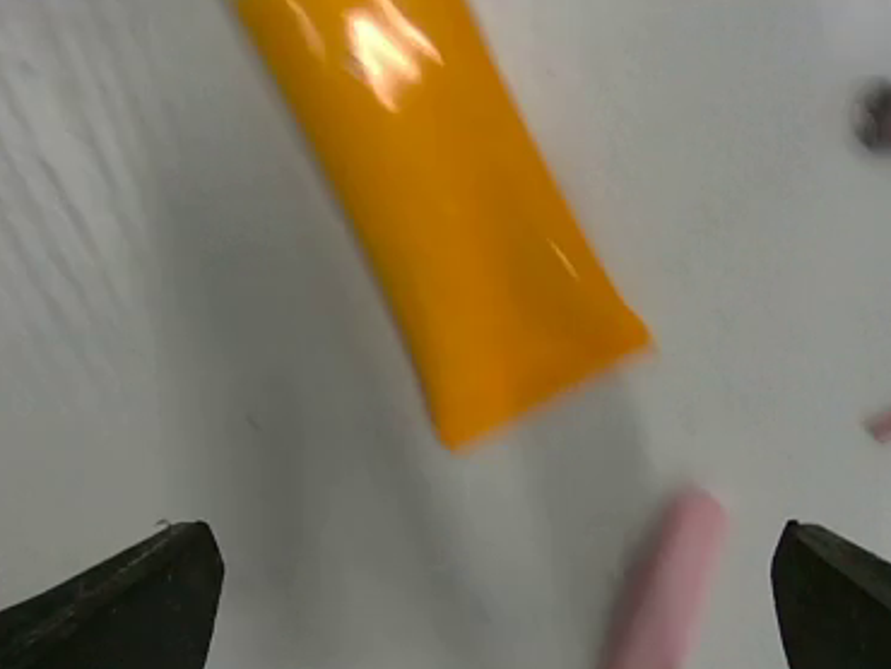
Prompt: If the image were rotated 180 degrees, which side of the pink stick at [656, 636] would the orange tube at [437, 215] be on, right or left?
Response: Right

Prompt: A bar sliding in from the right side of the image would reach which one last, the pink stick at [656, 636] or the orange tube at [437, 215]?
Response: The orange tube

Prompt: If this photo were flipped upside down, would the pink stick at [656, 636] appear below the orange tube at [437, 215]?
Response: No

